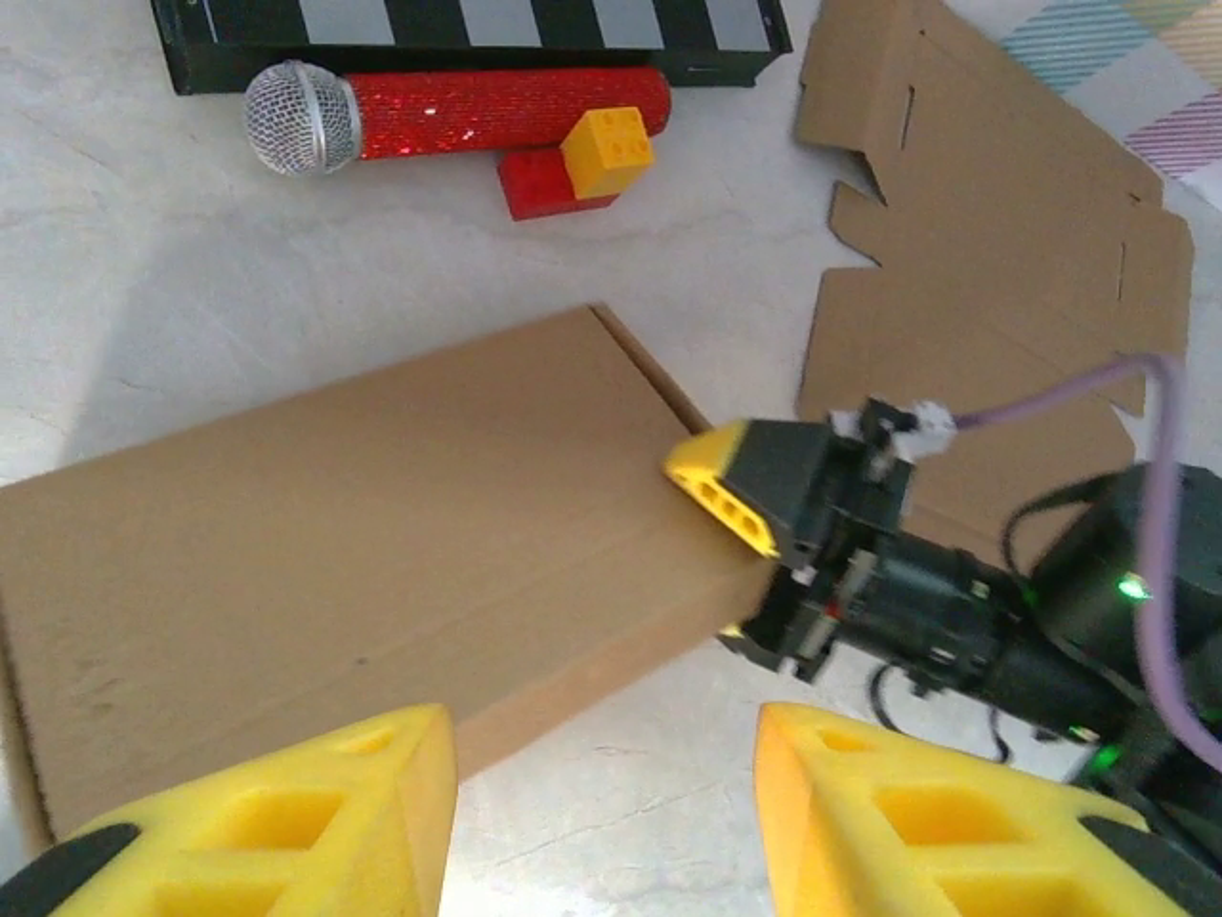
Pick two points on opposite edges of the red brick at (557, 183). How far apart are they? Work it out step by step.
Real size ≈ 3.5 cm
Edges: (551, 147), (563, 213)
Apparent size = √((563 − 551)² + (213 − 147)²) = 67 px
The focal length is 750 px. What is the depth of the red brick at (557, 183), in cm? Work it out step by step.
Distance = focal length × real size ÷ apparent size = 750 × 3.5 ÷ 67 = 39.2 cm
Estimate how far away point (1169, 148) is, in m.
0.698
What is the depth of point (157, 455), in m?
0.297
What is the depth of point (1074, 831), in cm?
6.1
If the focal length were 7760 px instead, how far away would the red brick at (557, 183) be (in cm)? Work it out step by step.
Distance = focal length × real size ÷ apparent size = 7760 × 3.5 ÷ 67 = 405.4 cm
